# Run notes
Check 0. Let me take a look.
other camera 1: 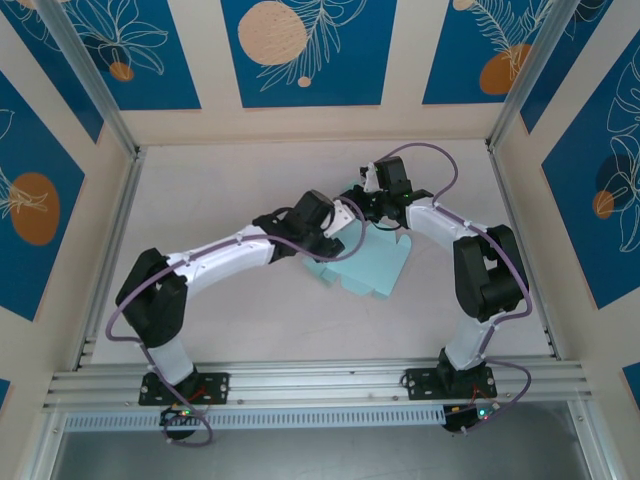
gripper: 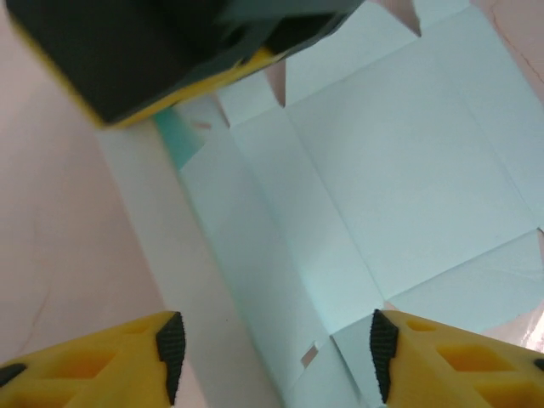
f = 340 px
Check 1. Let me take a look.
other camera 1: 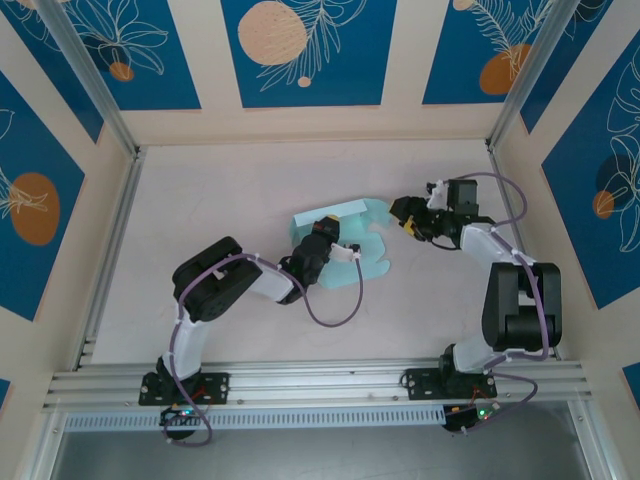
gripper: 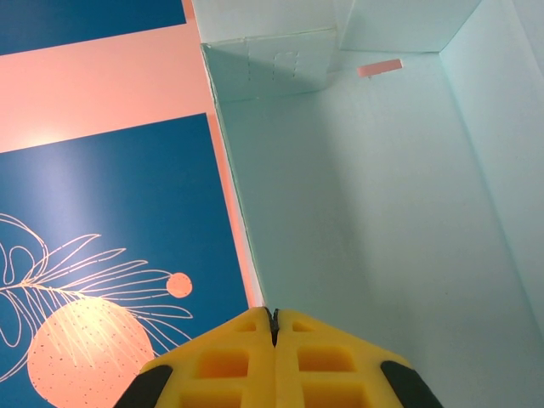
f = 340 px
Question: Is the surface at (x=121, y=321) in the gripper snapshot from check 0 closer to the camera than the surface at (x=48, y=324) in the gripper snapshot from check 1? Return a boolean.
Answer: True

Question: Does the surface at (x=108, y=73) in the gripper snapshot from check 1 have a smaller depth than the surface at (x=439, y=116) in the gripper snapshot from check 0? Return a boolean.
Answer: False

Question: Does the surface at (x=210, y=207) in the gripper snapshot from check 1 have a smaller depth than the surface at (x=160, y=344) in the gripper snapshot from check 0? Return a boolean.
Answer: False

